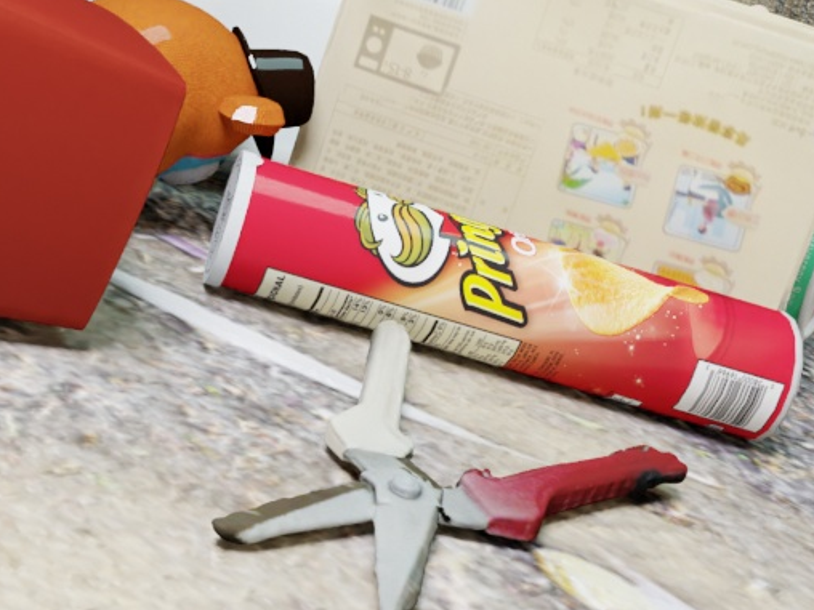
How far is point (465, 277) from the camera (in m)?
0.523
